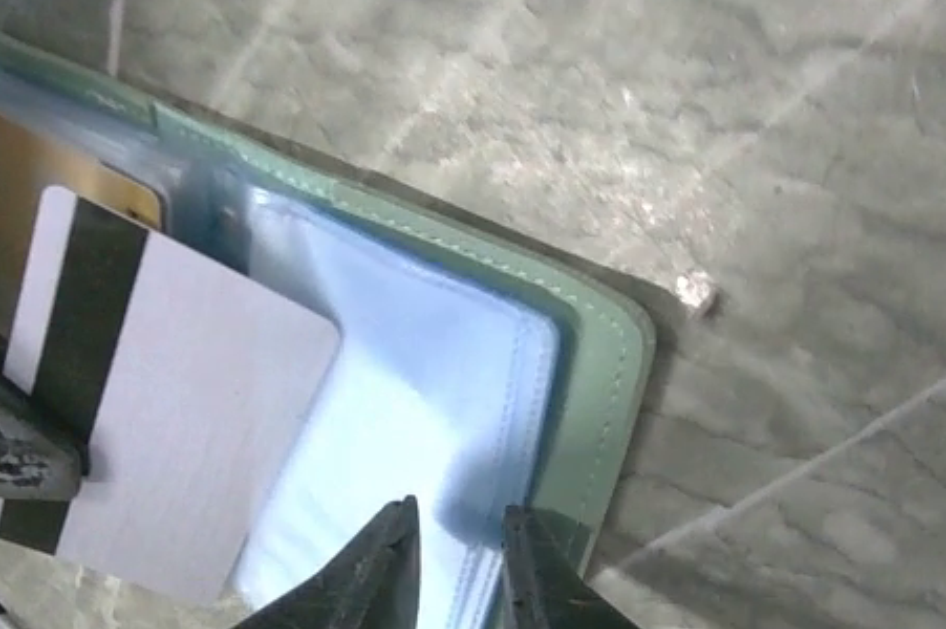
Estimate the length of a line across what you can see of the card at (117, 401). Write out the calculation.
Actual size ≈ 5.4 cm
Opposite edges: (9, 353), (275, 471)
Apparent size = √((275 − 9)² + (471 − 353)²) = 291 px
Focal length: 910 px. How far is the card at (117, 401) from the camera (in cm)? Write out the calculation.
Distance from the camera = focal length × actual size / apparent size = 910 × 5.4 / 291 = 16.9 cm
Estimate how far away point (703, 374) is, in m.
0.129
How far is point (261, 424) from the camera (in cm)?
17.3
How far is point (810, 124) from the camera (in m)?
0.109
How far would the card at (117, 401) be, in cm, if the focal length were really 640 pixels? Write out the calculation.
Distance from the camera = focal length × actual size / apparent size = 640 × 5.4 / 291 = 11.9 cm
